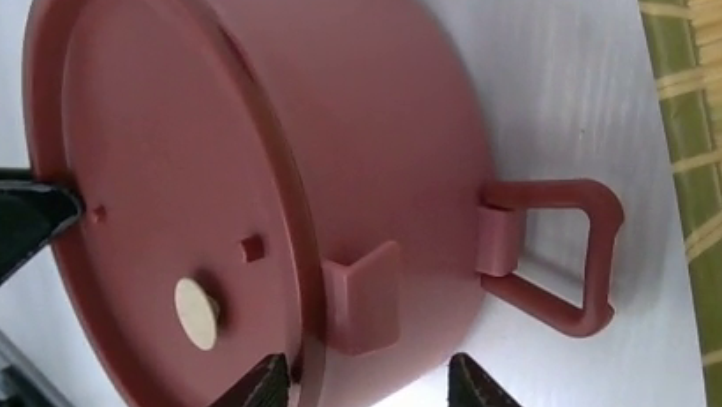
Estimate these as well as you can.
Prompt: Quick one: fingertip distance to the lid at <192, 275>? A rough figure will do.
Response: approx 3 inches

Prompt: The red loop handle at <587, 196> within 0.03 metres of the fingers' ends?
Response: no

